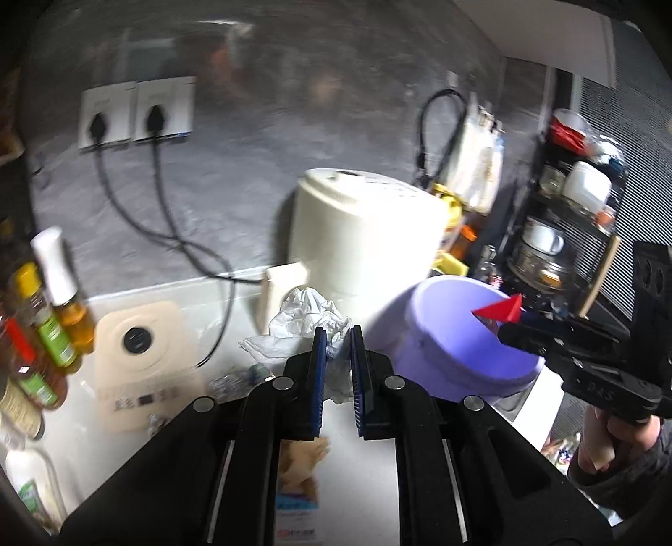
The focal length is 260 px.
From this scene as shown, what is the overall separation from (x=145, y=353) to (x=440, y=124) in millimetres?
777

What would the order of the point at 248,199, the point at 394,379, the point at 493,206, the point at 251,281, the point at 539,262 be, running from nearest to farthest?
1. the point at 394,379
2. the point at 248,199
3. the point at 251,281
4. the point at 539,262
5. the point at 493,206

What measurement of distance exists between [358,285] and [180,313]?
298mm

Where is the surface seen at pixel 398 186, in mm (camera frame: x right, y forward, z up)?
(102, 390, 133)

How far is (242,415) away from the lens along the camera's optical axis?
63mm

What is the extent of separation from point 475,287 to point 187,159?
0.468 meters

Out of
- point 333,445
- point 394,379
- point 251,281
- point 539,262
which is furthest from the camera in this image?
point 539,262

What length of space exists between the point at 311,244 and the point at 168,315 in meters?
0.273

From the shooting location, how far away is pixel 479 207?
68.0 centimetres

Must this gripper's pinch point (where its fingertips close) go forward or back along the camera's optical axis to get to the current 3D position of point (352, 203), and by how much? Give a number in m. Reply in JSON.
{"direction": "forward", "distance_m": 0.150}

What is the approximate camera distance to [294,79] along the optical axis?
32.6 cm

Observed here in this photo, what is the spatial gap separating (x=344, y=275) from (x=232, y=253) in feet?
0.774

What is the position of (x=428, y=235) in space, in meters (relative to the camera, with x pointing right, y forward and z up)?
(0.123, 0.326, 0.046)

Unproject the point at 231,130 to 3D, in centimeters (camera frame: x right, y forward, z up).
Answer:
(-15.6, 32.6, 21.0)

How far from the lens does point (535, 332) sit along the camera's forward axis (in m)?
0.137

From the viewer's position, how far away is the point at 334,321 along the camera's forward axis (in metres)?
0.148

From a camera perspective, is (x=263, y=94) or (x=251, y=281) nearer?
(x=263, y=94)

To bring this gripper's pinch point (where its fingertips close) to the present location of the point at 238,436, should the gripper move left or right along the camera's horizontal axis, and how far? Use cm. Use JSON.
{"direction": "left", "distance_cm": 2.5}

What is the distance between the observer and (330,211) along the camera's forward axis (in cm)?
29.6

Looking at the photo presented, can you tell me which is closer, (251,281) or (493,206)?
(251,281)

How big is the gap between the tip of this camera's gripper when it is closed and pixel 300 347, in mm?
20

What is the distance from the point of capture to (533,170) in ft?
1.916

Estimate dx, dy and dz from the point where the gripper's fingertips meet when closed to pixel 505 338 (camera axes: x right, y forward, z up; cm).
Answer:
(12.6, 2.5, -1.6)

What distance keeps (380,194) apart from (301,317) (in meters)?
0.225

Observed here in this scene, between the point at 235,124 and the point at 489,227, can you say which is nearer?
the point at 235,124

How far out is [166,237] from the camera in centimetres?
35.2

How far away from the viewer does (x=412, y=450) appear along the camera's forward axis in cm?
5.0
